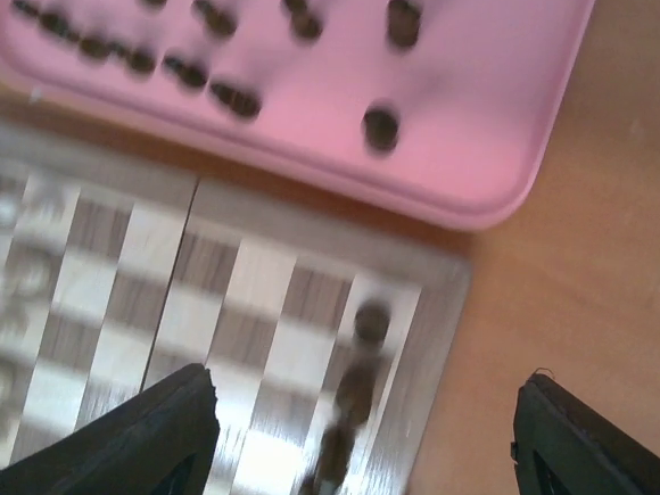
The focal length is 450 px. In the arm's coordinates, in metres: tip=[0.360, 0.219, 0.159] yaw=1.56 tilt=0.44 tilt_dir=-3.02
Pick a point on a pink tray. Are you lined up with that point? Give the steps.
Pink tray: pixel (476, 92)
Going straight down, the gripper lands at: (387, 303)
Gap right in the image ≈ 0.045 m
Gap up in the image ≈ 0.107 m
Image right, in the arm's axes = (cos(yaw), sin(yaw)) = (cos(1.56), sin(1.56)) = (0.011, 1.000)
Image up, in the arm's axes = (-sin(yaw), cos(yaw)) = (-1.000, 0.011)
Move = gap right * image right + gap up * image up = 0.045 * (0.011, 1.000) + 0.107 * (-1.000, 0.011) = (-0.107, 0.046) m
Goal = tip + move = (0.360, 0.219) + (-0.107, 0.046) = (0.253, 0.265) m
Distance to move = sqrt((-0.107)^2 + 0.046^2) = 0.116 m
Lined up (within 0.02 m)? 0.116 >= 0.02, so no
